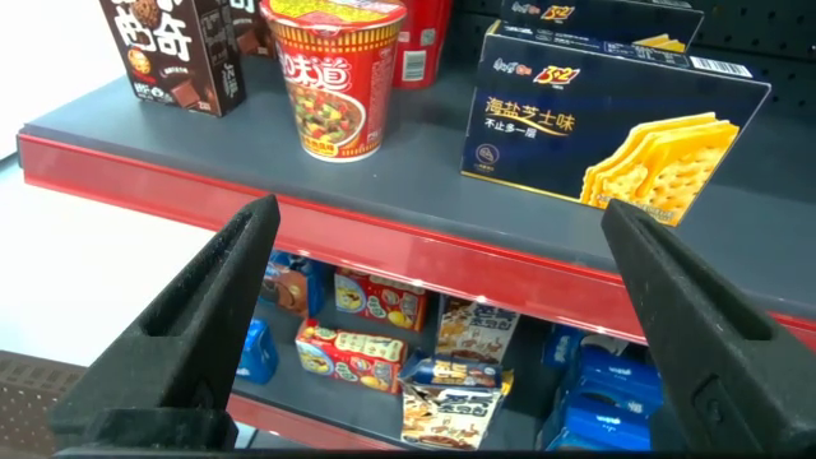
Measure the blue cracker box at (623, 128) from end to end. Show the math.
Physical size ≈ 15.8 cm
Endpoints: (473, 100), (729, 149)
Size in pixels = √((729 − 473)² + (149 − 100)²) = 261 px
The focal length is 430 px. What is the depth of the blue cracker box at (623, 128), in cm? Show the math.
Distance = focal length × physical size ÷ size in pixels = 430 × 15.8 ÷ 261 = 26.0 cm
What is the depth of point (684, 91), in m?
0.242
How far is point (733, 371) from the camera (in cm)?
7.6
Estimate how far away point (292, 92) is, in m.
0.296
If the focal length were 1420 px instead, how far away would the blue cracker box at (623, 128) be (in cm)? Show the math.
Distance = focal length × physical size ÷ size in pixels = 1420 × 15.8 ÷ 261 = 86.0 cm
